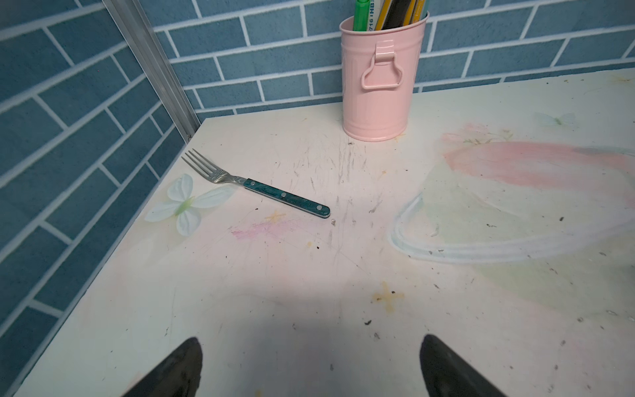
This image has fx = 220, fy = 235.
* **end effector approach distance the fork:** 260 millimetres.
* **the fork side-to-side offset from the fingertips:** 143 millimetres to the left.
